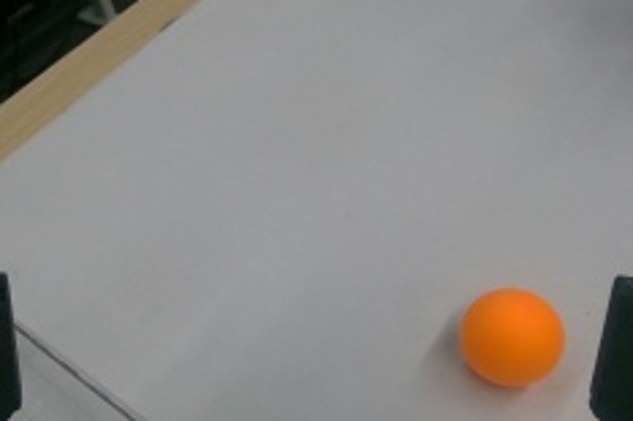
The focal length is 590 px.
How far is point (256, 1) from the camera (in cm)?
49.7
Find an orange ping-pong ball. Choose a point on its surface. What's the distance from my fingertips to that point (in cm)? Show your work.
Where the fingertips would meet: pixel (302, 294), depth ≈ 11.4 cm
Orange ping-pong ball: pixel (509, 324), depth ≈ 23.3 cm
Forward = object depth − fingertip depth = 23.3 − 11.4 = 11.9 cm
Right of the fingertips ≈ 9.2 cm
Down from the fingertips ≈ 2.0 cm
Straight-line distance = √(forward² + right² + down²) = √(11.9² + 9.2² + 2.0²) = 15.2 cm
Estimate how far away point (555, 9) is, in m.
0.41
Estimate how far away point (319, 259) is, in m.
0.32
